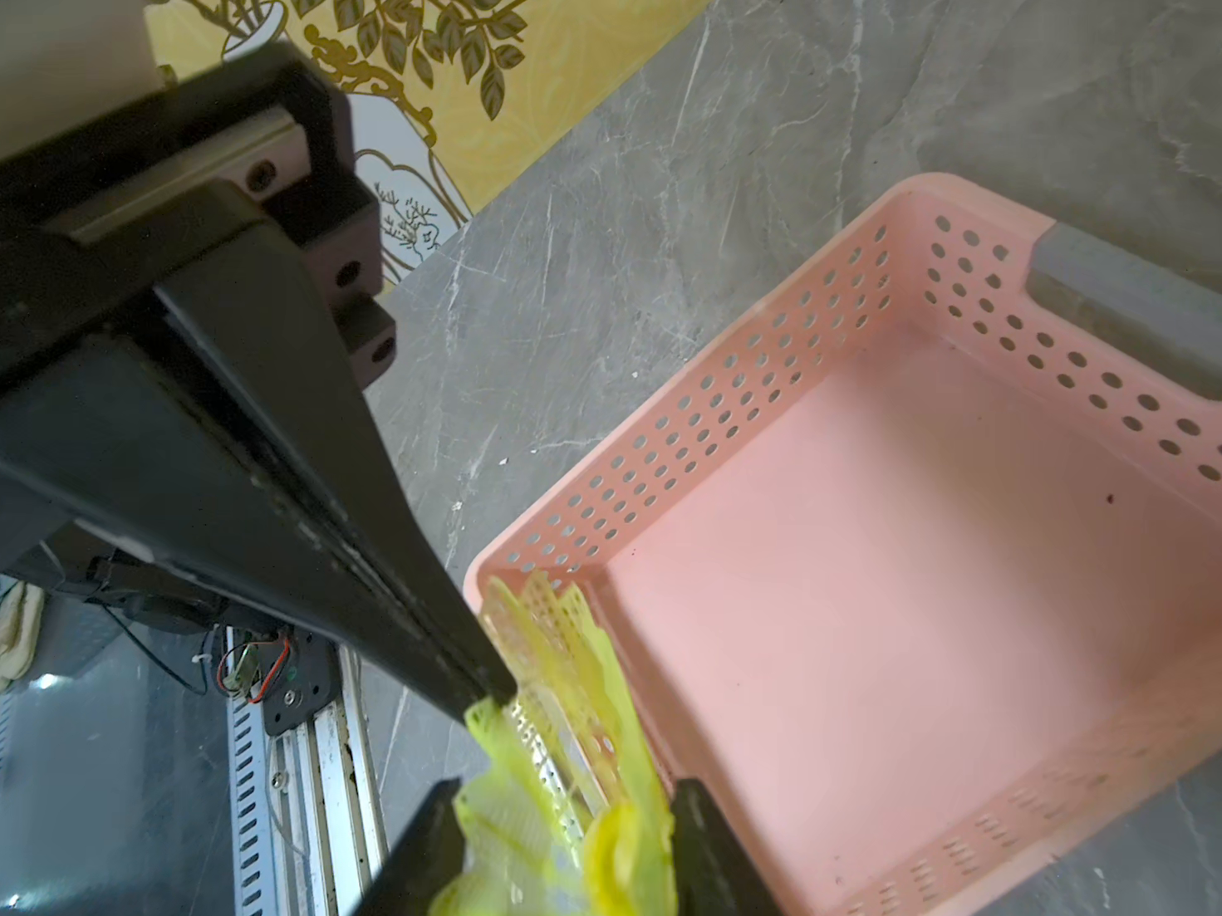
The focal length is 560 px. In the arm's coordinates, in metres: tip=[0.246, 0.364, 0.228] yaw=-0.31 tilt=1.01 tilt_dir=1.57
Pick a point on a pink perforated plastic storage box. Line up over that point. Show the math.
Pink perforated plastic storage box: pixel (955, 571)
Spot straight below the gripper: (761, 808)
Error right in the image ≈ 0.104 m
Error up in the image ≈ 0.094 m
Image right, in the arm's axes = (cos(yaw), sin(yaw)) = (cos(-0.31), sin(-0.31)) = (0.952, -0.305)
Image up, in the arm's axes = (-sin(yaw), cos(yaw)) = (0.305, 0.952)
Move = error right × image right + error up × image up = 0.104 × (0.952, -0.305) + 0.094 × (0.305, 0.952) = (0.128, 0.058) m
New position = tip + move = (0.246, 0.364) + (0.128, 0.058) = (0.374, 0.422) m
Distance to move = √(0.128² + 0.058²) = 0.141 m
Lined up already (within 0.02 m)? 0.141 ≥ 0.02, so no
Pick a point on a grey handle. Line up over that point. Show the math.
Grey handle: pixel (1182, 318)
Spot straight below the gripper: (761, 808)
Error right in the image ≈ 0.180 m
Error up in the image ≈ 0.146 m
Image right, in the arm's axes = (cos(yaw), sin(yaw)) = (cos(-0.31), sin(-0.31)) = (0.952, -0.305)
Image up, in the arm's axes = (-sin(yaw), cos(yaw)) = (0.305, 0.952)
Move = error right × image right + error up × image up = 0.180 × (0.952, -0.305) + 0.146 × (0.305, 0.952) = (0.216, 0.084) m
New position = tip + move = (0.246, 0.364) + (0.216, 0.084) = (0.462, 0.448) m
Distance to move = √(0.216² + 0.084²) = 0.232 m
Lined up already (within 0.02 m)? 0.232 ≥ 0.02, so no
